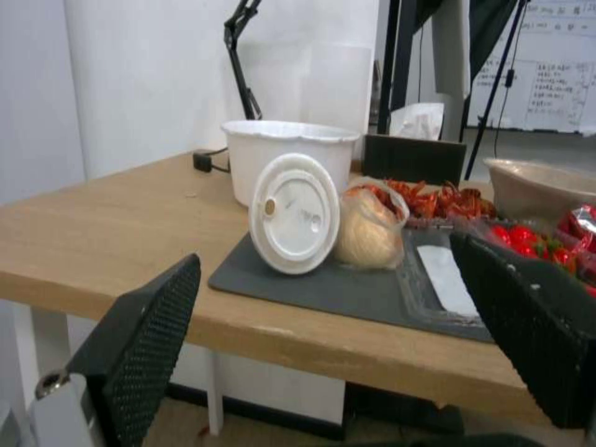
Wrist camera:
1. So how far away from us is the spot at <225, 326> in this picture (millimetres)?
Around 243 mm.
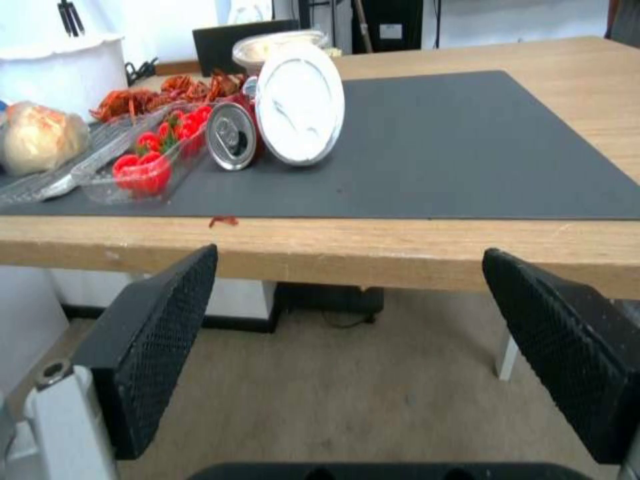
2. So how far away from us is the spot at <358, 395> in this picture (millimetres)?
Around 1011 mm.
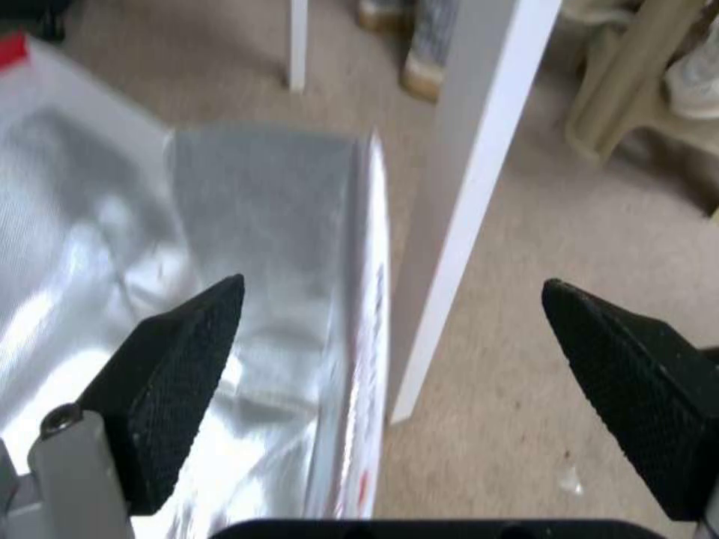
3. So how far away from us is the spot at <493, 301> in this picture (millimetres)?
Around 479 mm.
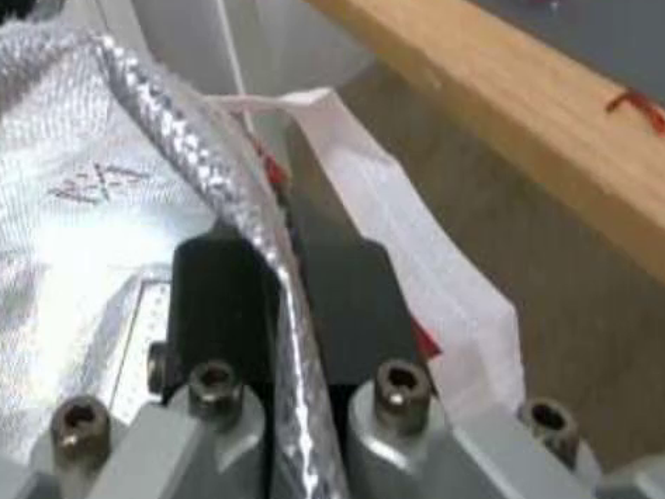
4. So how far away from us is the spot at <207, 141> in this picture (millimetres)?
Around 121 mm.
